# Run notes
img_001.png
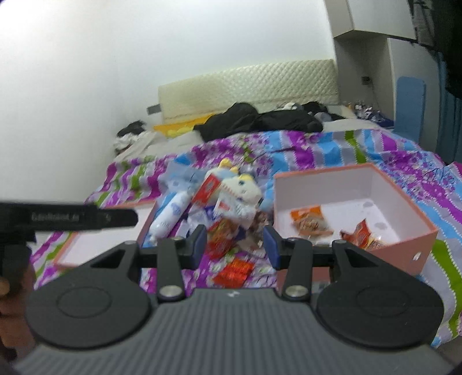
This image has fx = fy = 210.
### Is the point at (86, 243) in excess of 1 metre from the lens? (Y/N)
N.

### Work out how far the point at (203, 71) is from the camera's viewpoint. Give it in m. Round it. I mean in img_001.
2.0

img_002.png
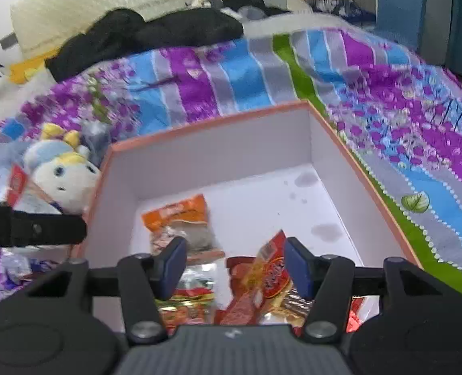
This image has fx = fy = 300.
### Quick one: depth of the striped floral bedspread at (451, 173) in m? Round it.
0.4

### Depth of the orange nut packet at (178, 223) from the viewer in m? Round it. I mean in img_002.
0.4

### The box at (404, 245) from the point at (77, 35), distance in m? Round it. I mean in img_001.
2.5

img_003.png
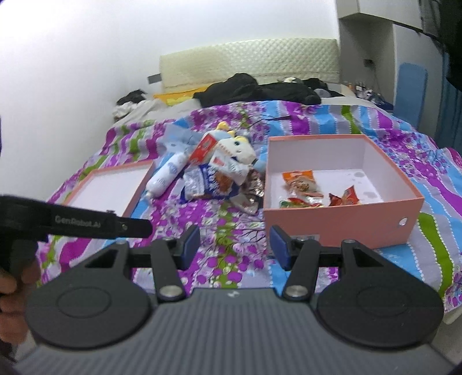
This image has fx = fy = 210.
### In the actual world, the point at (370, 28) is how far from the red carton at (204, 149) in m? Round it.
2.2

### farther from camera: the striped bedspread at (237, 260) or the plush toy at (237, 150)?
plush toy

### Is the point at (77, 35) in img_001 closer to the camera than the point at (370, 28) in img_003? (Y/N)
Y.

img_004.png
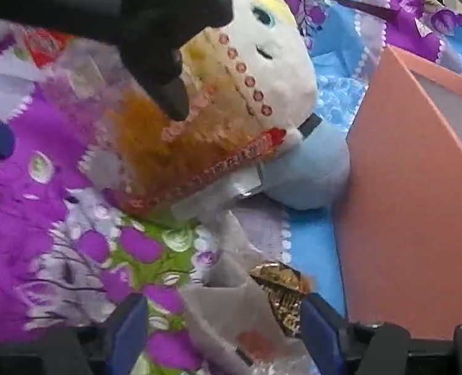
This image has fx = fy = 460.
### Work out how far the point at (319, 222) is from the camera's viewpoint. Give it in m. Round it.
0.3

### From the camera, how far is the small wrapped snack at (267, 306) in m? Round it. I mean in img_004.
0.2

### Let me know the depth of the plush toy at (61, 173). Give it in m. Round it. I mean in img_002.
0.4

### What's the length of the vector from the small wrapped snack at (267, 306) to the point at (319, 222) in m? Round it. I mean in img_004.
0.1

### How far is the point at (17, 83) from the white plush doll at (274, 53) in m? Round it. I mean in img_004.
0.2

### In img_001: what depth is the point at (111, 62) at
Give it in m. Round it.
1.9

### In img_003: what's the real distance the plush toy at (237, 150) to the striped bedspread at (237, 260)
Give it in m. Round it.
0.3

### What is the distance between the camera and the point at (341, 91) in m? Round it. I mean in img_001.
1.9

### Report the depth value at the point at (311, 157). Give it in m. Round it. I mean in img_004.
0.3

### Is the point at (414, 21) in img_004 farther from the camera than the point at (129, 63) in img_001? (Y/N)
N.

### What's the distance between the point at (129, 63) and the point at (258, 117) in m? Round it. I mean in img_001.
1.8

